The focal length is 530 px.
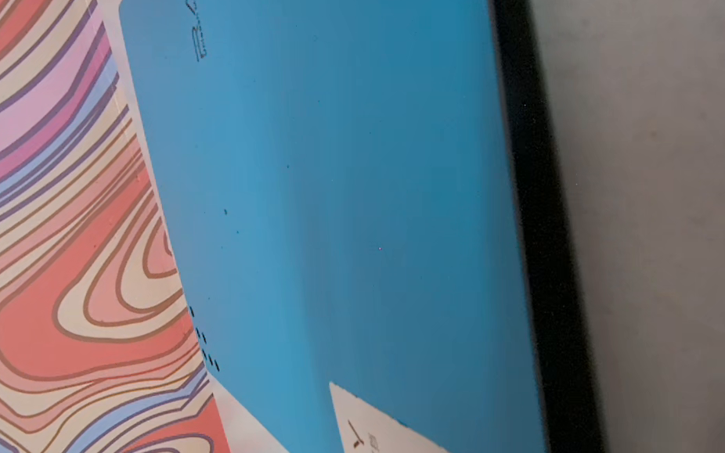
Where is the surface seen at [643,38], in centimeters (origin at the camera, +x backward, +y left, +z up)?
(-8.1, -4.3, 2.7)

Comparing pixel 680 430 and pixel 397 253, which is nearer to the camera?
pixel 680 430

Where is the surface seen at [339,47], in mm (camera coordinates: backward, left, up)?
(-133, 6, 42)

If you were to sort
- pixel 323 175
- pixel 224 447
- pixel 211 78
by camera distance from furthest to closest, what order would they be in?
pixel 224 447 → pixel 211 78 → pixel 323 175

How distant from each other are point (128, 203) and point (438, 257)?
1.380 ft

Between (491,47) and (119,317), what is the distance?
48.0cm

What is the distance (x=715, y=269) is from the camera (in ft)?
0.27

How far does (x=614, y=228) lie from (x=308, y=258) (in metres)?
0.11

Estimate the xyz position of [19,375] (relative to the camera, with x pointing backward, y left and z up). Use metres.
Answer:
(-0.454, 0.298, -0.121)

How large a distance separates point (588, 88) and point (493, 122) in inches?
0.65

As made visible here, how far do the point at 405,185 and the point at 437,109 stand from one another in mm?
21

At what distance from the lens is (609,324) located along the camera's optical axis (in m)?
0.10

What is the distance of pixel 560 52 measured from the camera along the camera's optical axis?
0.306ft

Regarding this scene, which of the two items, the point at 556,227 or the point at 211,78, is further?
the point at 211,78

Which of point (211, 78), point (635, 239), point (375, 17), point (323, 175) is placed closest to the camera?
point (635, 239)

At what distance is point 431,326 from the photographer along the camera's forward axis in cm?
12.6

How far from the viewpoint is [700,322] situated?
0.09 metres

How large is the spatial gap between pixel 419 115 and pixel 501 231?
1.19 inches

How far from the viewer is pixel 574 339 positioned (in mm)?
111

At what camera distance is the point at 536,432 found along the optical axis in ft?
0.34

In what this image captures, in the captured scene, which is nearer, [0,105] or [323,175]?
[323,175]

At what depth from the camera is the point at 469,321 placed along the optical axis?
11.4 cm

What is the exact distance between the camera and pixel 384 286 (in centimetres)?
14.0
